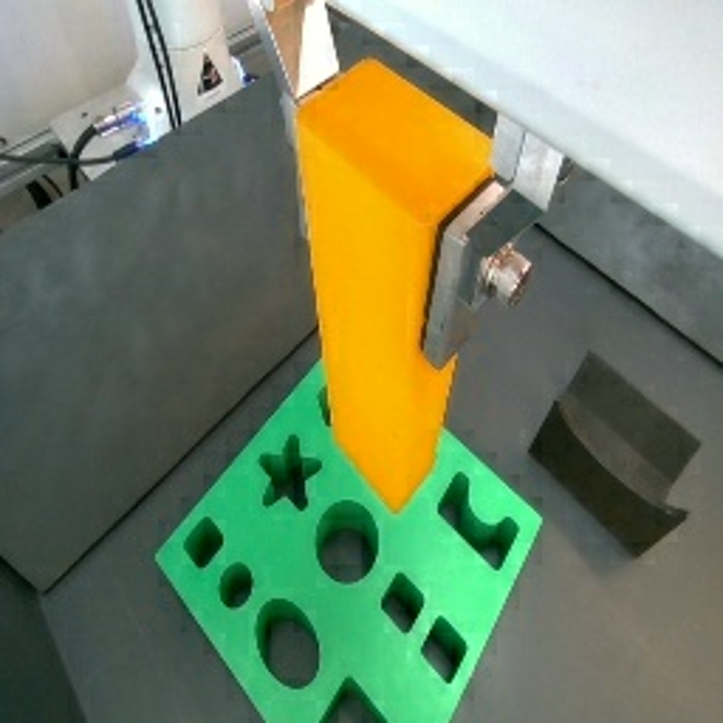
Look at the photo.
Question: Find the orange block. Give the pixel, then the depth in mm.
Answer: 377,269, 136 millimetres

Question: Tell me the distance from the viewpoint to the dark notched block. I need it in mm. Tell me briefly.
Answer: Roughly 458 millimetres from the viewpoint.

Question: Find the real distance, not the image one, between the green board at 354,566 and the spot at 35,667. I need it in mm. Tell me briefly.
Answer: The distance is about 257 millimetres.

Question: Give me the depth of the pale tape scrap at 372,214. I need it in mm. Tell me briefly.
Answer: I can't see the pale tape scrap here.

